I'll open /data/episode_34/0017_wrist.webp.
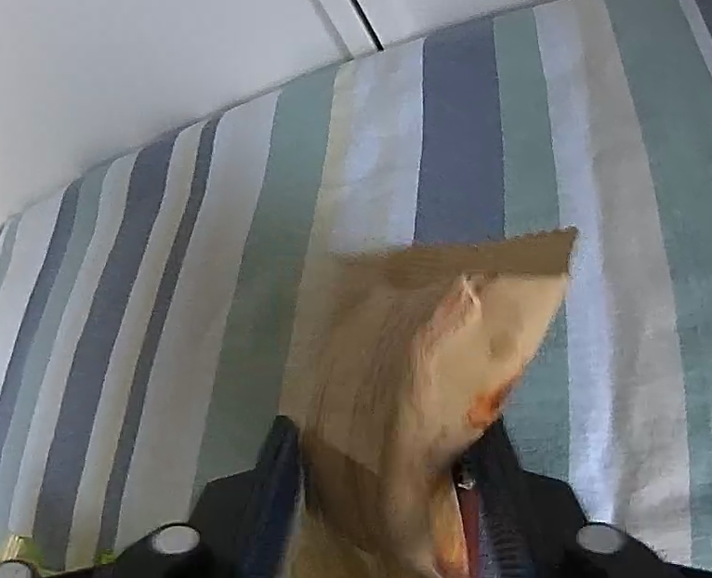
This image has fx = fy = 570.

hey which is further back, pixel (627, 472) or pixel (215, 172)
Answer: pixel (215, 172)
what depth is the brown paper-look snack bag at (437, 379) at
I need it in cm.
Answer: ~9.7cm
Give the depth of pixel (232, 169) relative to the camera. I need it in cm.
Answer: ~27.1cm
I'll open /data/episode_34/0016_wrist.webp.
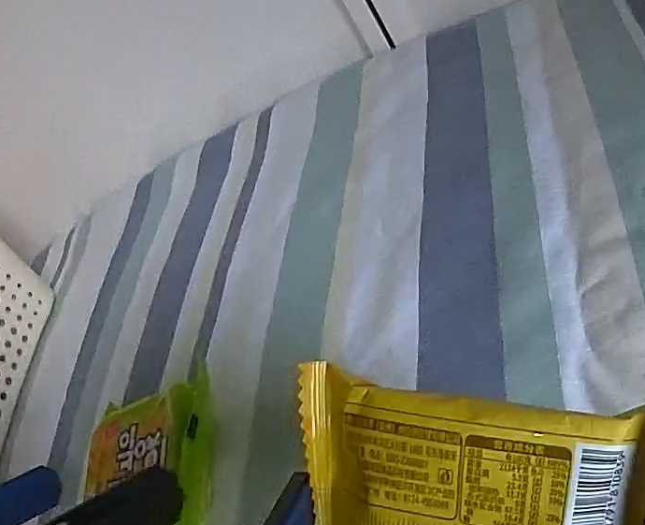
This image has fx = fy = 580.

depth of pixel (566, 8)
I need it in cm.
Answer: ~28.8cm
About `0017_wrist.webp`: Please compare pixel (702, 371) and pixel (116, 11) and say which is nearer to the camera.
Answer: pixel (702, 371)
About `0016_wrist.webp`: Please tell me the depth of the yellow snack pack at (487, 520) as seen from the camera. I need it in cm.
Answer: ~9.1cm
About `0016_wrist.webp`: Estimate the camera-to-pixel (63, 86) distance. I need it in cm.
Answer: ~38.6cm
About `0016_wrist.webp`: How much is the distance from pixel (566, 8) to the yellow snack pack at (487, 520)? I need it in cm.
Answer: ~29.6cm
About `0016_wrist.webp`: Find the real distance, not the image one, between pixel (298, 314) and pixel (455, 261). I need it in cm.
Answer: ~7.1cm
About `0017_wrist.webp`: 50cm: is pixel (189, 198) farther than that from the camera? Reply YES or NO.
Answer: NO
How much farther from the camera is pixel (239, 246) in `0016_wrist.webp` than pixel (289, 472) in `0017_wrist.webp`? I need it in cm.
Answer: 19.7cm
